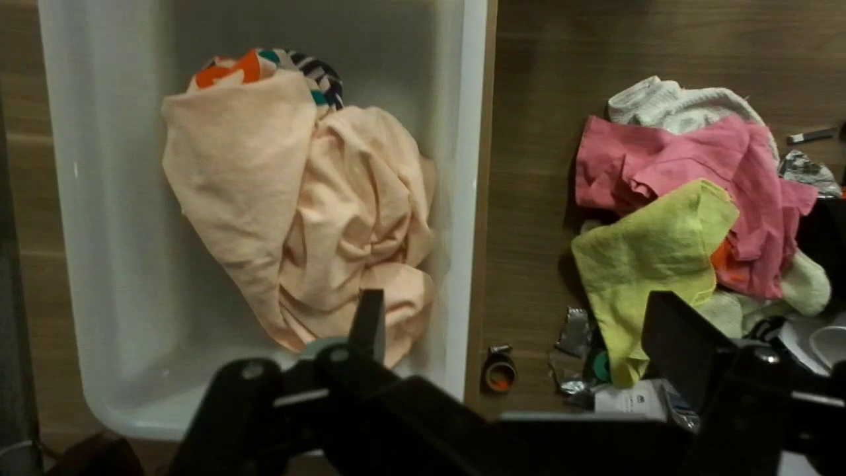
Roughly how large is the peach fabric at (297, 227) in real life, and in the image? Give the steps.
True span ~ 22.5 cm
Opposite edges: (297, 350), (298, 72)
Span in the image = sqrt((298 - 297)**2 + (350 - 72)**2) = 278 px
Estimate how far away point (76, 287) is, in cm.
32.9
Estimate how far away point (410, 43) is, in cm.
38.5
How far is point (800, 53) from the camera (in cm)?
63.5
